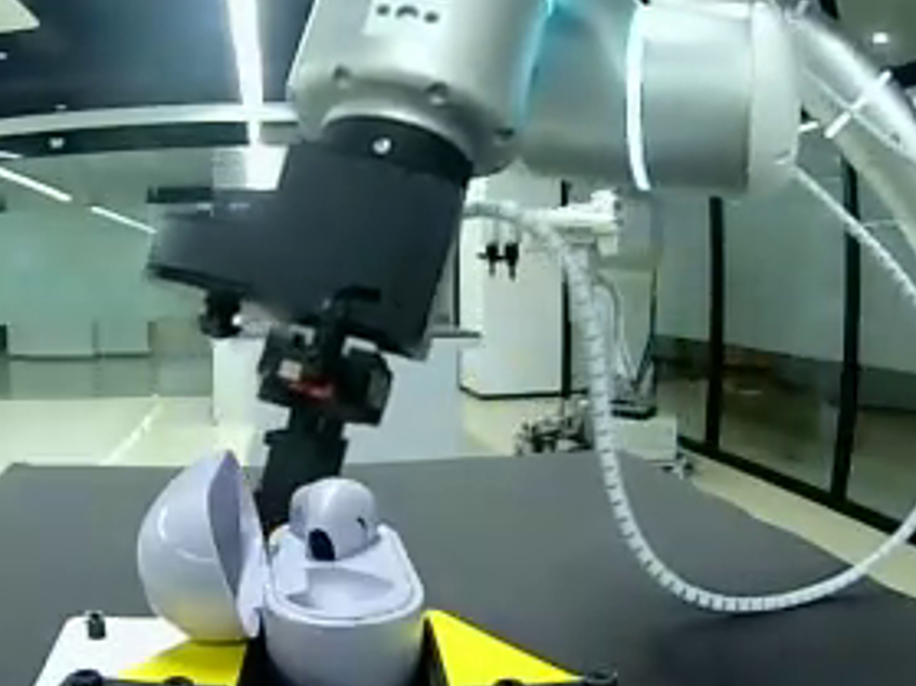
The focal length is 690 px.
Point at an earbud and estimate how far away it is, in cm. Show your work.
Position in the image: (336, 510)
Edge pixels: (290, 518), (375, 518)
Apparent size = 375 - 290 = 85 px
Real size: about 1.6 cm
Distance from the camera = focal length * real size / apparent size = 690 * 1.6 / 85 = 13.0 cm
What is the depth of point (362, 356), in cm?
22.8
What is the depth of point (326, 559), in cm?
12.3
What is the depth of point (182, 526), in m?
0.113
